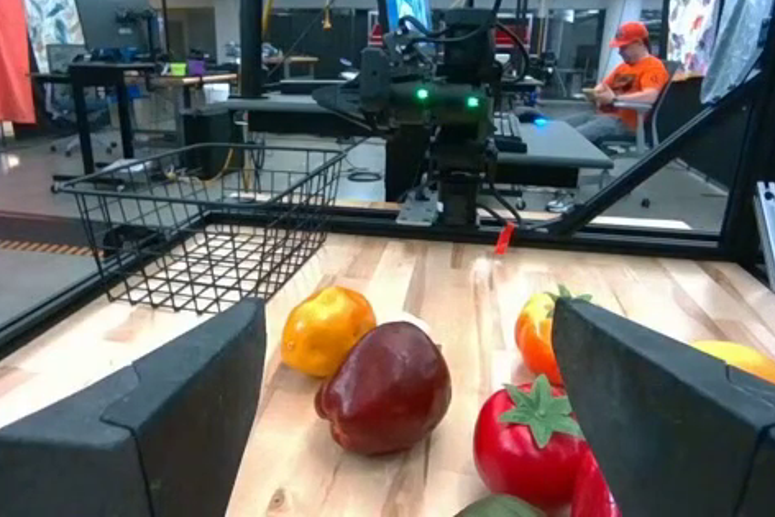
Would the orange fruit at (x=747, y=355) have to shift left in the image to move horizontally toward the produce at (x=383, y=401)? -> Yes.
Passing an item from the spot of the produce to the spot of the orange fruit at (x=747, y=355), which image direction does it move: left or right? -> Right.
